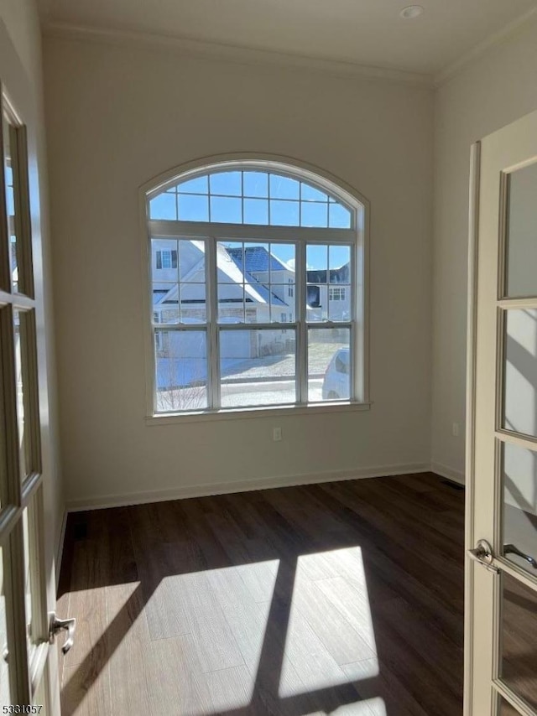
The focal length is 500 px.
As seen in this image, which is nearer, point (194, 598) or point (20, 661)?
point (20, 661)

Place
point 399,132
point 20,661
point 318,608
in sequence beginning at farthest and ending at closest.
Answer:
point 399,132 → point 318,608 → point 20,661

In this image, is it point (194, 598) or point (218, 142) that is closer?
point (194, 598)

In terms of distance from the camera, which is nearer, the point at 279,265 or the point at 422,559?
the point at 422,559

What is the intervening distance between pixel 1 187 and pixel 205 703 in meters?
1.95

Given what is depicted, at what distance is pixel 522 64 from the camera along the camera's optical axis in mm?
3713

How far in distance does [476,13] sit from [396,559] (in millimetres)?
3797

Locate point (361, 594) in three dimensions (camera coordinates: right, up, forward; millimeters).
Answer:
(498, -1273, 2693)

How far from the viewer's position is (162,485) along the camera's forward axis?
4125 millimetres

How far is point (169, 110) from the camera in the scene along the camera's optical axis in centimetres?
396

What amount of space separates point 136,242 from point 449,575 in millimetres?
3187

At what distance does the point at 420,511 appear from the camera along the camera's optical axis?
3850 mm

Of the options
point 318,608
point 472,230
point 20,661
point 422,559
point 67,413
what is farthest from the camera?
point 67,413

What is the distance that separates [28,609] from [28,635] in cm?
5

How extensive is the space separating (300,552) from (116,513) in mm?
1522

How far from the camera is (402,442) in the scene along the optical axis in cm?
483

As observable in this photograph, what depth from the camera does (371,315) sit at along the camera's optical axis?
4.63 metres

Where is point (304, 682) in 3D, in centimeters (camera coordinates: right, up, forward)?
(15, -132, 204)

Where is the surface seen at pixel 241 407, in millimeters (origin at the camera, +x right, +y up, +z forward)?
(-239, -437, 4391)

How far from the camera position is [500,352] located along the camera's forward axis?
4.03 feet

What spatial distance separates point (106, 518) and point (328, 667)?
7.20 feet

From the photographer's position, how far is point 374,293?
4.63 meters

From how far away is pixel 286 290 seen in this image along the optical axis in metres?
4.49
